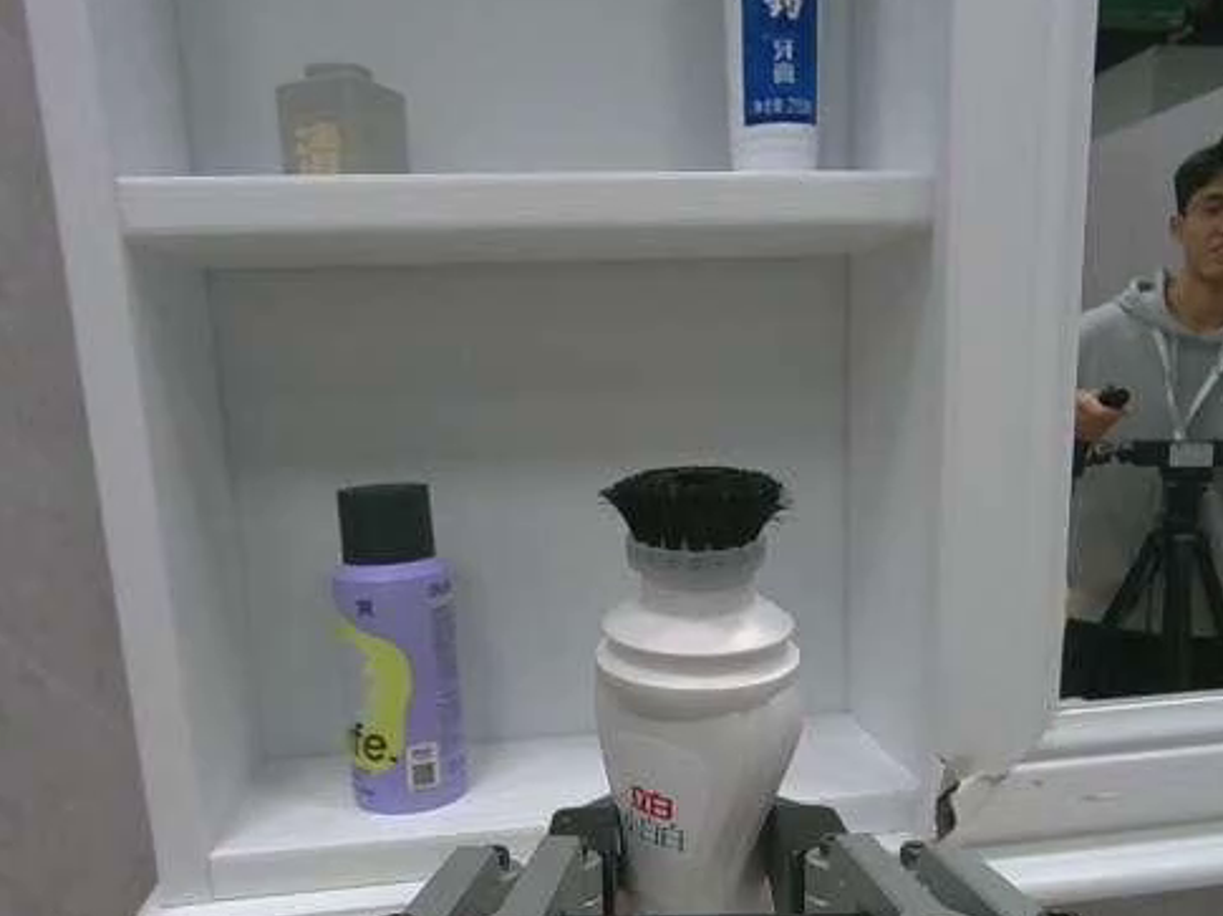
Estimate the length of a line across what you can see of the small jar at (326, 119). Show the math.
Real size ≈ 4.2 cm
Opposite edges: (279, 121), (405, 117)
Size in the image = sqrt((405 - 279)^2 + (121 - 117)^2) = 126 px
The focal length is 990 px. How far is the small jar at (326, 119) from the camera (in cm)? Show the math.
Depth = focal length * real size / size in the image = 990 * 4.2 / 126 = 33.0 cm
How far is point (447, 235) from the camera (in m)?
0.309
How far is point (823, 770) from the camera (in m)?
0.393
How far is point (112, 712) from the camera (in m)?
0.408
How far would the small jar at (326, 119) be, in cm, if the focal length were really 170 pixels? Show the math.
Depth = focal length * real size / size in the image = 170 * 4.2 / 126 = 5.7 cm
